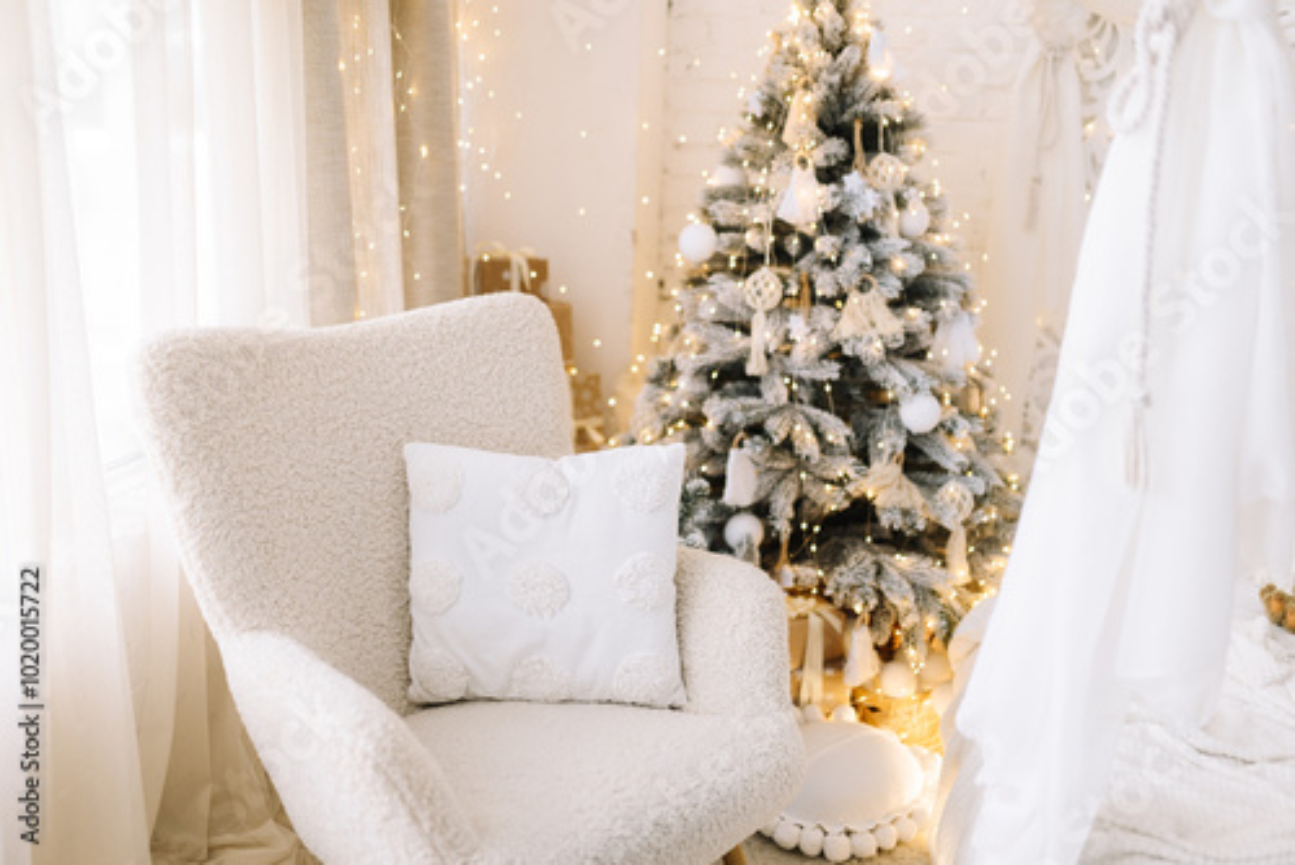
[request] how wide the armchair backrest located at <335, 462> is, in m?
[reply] 0.72
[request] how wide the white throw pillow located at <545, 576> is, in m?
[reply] 0.44
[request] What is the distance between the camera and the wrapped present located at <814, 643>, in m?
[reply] 3.20
